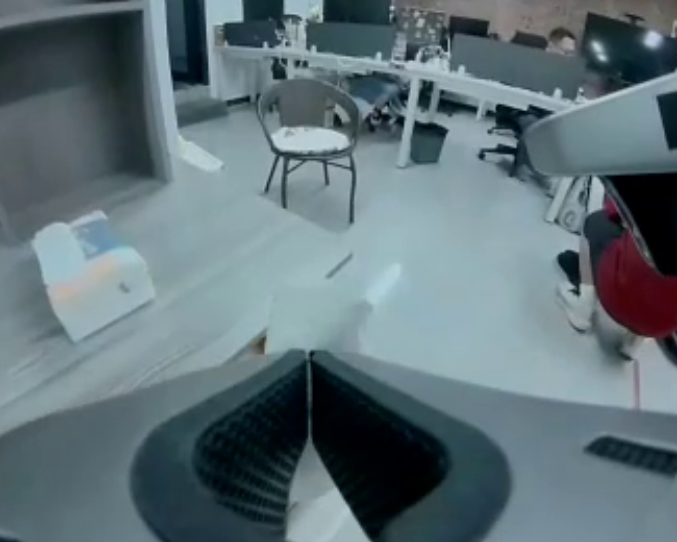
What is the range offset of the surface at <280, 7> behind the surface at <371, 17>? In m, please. 0.34
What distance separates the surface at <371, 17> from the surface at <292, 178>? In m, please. 1.30
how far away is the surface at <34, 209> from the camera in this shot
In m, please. 0.35
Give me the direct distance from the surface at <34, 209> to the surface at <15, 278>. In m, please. 0.17
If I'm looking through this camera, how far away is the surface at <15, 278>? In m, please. 0.26
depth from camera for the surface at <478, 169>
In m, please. 2.40
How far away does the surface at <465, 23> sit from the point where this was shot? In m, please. 3.23
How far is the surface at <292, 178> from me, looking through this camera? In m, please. 1.97
